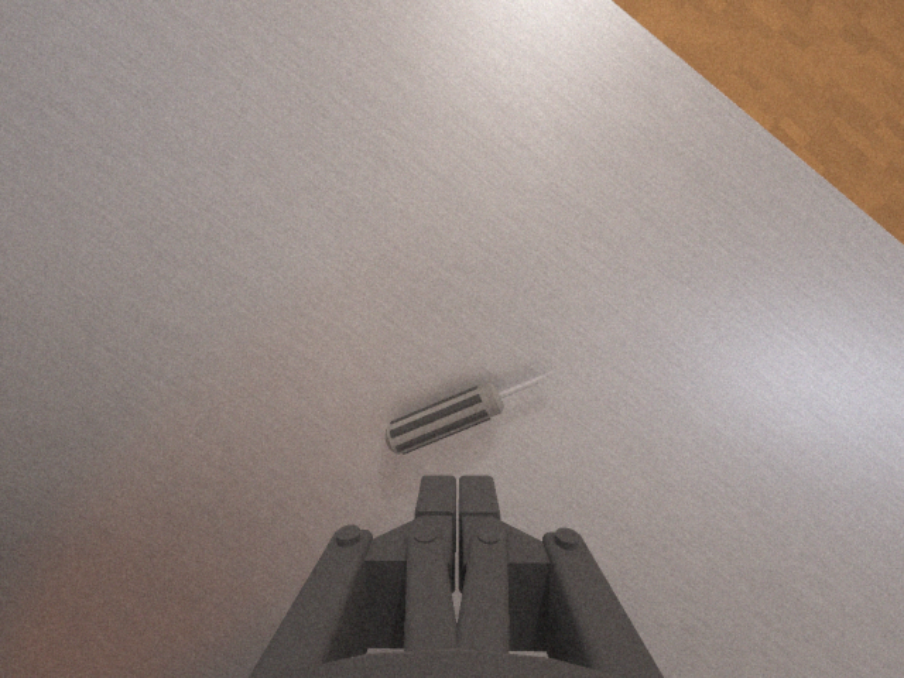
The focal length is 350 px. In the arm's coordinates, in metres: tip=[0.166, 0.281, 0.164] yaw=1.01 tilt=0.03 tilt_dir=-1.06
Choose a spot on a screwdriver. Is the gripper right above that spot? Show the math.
Screwdriver: pixel (451, 415)
Going straight down, the gripper lands at: (460, 399)
Gap right in the image ≈ -0.005 m
Gap up in the image ≈ -0.008 m
Image right, in the arm's axes = (cos(yaw), sin(yaw)) = (cos(1.01), sin(1.01)) = (0.532, 0.847)
Image up, in the arm's axes = (-sin(yaw), cos(yaw)) = (-0.847, 0.532)
Move = gap right × image right + gap up × image up = -0.005 × (0.532, 0.847) + (-0.008) × (-0.847, 0.532) = (0.004, -0.008) m
Target = tip + move = (0.166, 0.281) + (0.004, -0.008) = (0.170, 0.273) m
Length of the move = √(0.004² + (-0.008)²) = 0.009 m
Lined up (within 0.02 m)? 0.009 < 0.02, so yes
